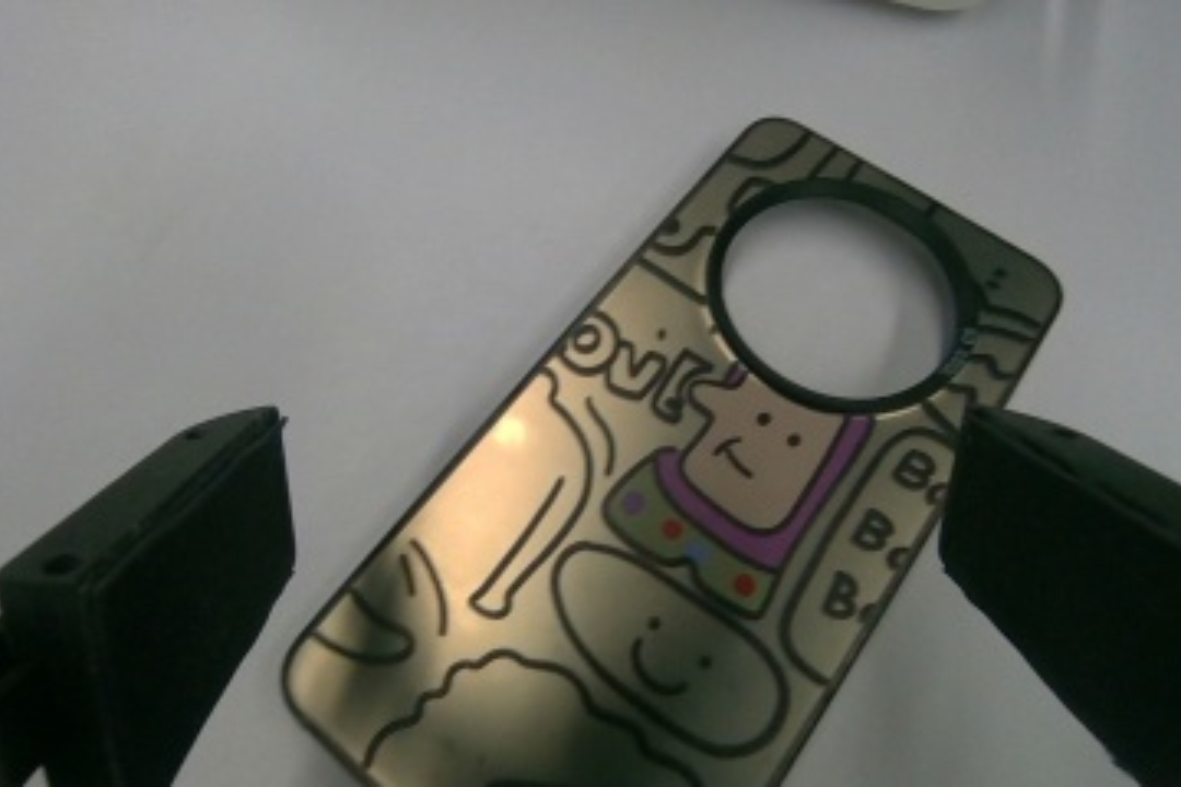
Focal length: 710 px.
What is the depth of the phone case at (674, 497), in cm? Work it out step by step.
Physical size ≈ 7.7 cm
Edges: (533, 374), (854, 654)
Apparent size = √((854 − 533)² + (654 − 374)²) = 426 px
Depth = focal length × physical size ÷ apparent size = 710 × 7.7 ÷ 426 = 12.8 cm
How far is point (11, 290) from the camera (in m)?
0.16
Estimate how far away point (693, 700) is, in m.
0.12
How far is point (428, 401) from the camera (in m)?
0.15
